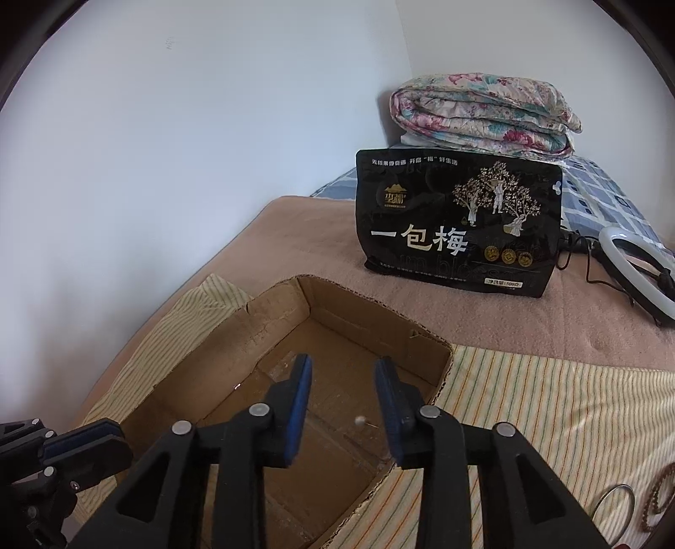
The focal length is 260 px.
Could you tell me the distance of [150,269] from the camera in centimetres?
35.5

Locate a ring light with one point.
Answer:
(633, 270)

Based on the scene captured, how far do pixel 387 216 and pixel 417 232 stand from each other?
0.038m

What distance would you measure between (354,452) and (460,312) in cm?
17.9

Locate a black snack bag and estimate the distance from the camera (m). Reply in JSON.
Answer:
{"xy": [457, 223], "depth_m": 0.254}

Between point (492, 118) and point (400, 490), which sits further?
point (492, 118)

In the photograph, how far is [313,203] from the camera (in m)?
0.512

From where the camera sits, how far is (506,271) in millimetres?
240

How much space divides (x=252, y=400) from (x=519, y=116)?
3.492ft

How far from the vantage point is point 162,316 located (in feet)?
1.138

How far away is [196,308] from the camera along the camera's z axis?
33.7cm

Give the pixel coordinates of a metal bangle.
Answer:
(614, 507)

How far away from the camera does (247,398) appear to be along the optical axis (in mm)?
220

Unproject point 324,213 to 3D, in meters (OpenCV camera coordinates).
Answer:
(-0.029, -0.150, 0.477)

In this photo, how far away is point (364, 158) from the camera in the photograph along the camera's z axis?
0.267m

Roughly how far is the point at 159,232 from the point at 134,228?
49 mm

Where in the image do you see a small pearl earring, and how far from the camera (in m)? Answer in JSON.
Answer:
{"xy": [361, 420], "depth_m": 0.189}

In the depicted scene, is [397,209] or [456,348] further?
[397,209]

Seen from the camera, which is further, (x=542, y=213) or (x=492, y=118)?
(x=492, y=118)

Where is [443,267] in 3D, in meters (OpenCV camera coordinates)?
(0.117, -0.029, 0.277)

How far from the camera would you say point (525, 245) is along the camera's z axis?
0.218m

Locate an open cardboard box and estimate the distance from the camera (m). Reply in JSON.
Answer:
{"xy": [270, 312], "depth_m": 0.244}
